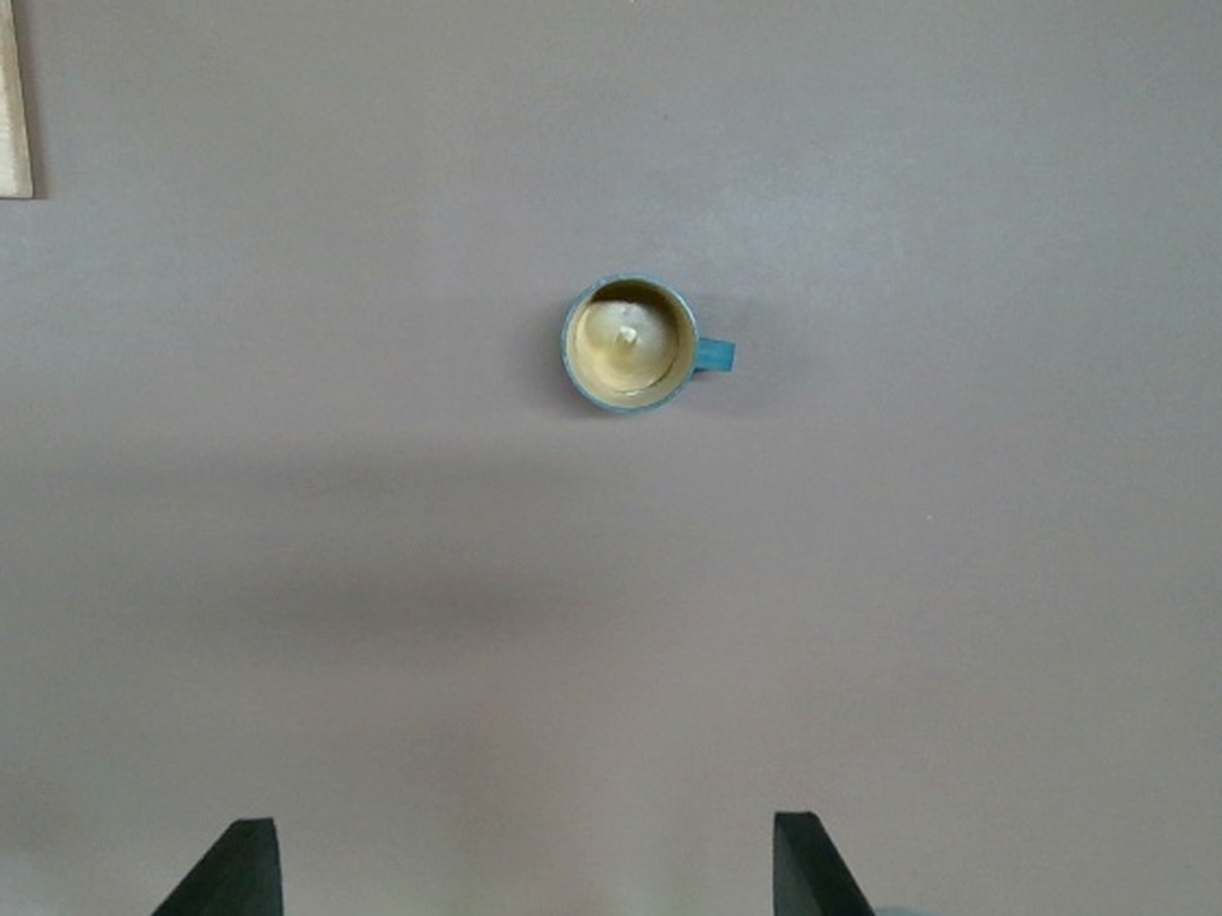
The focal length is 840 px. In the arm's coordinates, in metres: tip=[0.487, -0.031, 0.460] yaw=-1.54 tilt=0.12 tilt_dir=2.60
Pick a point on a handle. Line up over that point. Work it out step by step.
Handle: at (715, 357)
Going straight down, the gripper lands at: (602, 470)
Error right in the picture: about 0.078 m
Error up in the picture: about 0.081 m
Picture right, in the arm's axes = (cos(yaw), sin(yaw)) = (cos(-1.54), sin(-1.54)) = (0.031, -1.000)
Picture up, in the arm's axes = (-sin(yaw), cos(yaw)) = (1.000, 0.031)
Move = error right * picture right + error up * picture up = 0.078 * (0.031, -1.000) + 0.081 * (1.000, 0.031) = (0.083, -0.075) m
New position = tip + move = (0.487, -0.031) + (0.083, -0.075) = (0.570, -0.106) m
Distance to move = sqrt(0.083^2 + (-0.075)^2) = 0.112 m
Already lined up (within 0.02 m)? 0.112 >= 0.02, so no
